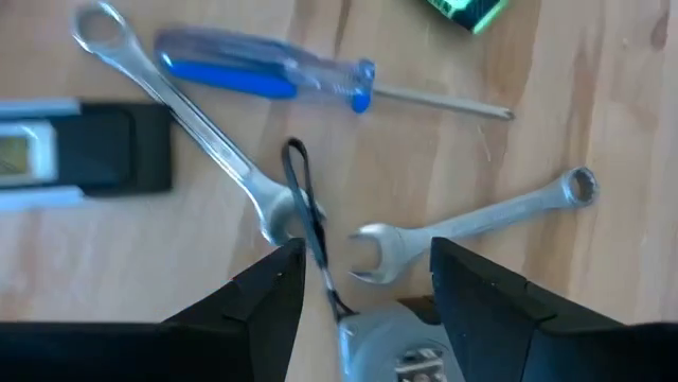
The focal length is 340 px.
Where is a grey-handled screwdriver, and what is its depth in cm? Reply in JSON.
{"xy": [244, 63], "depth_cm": 14.4}
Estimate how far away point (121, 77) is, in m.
0.151
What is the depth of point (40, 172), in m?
0.130
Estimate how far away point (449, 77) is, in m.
0.180
